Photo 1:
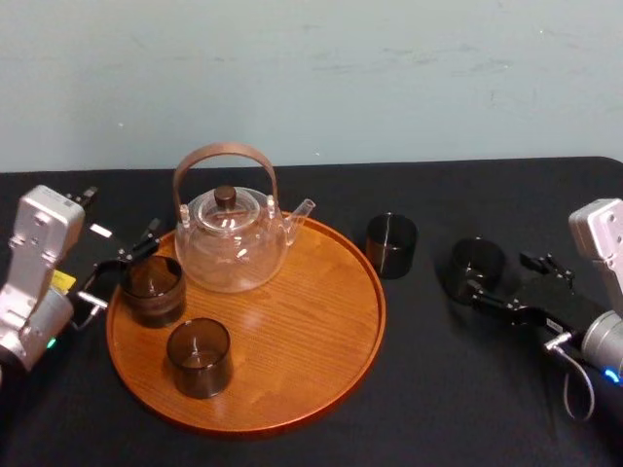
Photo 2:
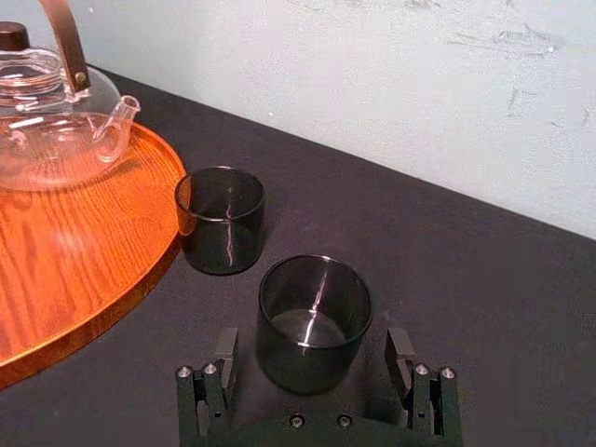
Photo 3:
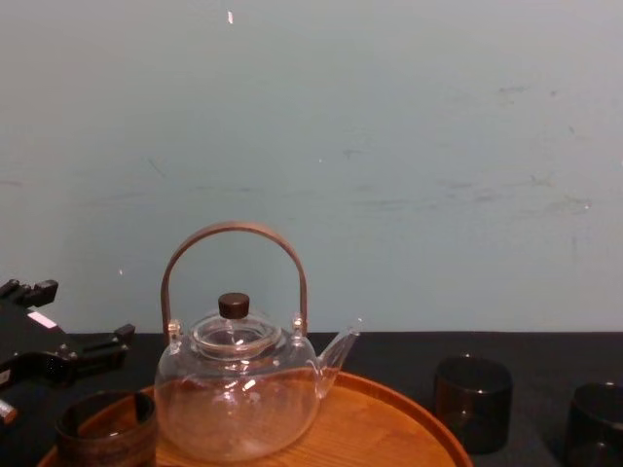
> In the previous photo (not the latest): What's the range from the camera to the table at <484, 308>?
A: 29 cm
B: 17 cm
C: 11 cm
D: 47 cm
A
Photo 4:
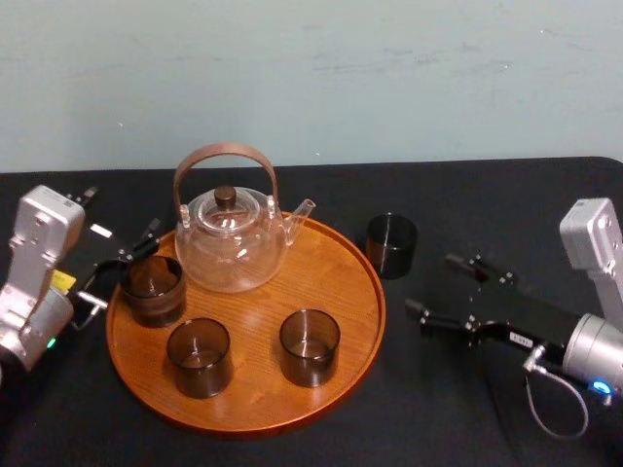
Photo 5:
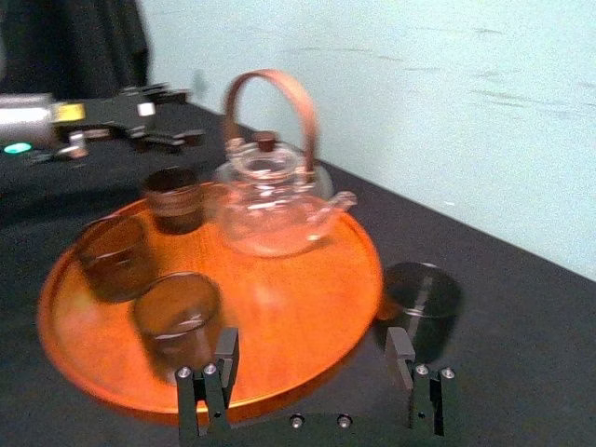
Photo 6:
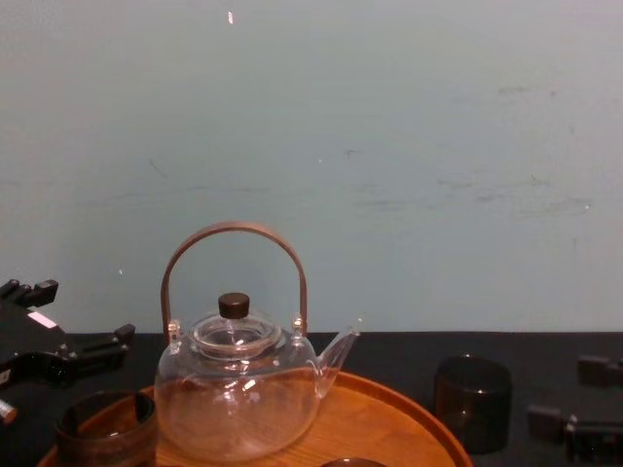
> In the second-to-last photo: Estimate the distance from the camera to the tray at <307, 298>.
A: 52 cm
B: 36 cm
B
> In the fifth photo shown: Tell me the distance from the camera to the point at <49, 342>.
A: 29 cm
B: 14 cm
A
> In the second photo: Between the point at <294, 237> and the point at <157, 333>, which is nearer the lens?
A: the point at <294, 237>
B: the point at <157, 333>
B
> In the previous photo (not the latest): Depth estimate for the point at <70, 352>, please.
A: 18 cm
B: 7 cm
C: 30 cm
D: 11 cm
C
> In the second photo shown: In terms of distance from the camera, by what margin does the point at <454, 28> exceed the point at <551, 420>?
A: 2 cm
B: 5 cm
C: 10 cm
C
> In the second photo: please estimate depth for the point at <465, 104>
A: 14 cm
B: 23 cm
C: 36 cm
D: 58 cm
C
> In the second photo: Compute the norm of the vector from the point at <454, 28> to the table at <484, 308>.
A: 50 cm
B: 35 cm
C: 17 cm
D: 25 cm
D
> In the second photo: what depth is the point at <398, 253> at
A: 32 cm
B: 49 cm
A
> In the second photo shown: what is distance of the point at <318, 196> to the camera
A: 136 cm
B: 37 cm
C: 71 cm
B
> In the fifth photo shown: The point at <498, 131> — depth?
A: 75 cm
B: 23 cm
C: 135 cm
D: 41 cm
D
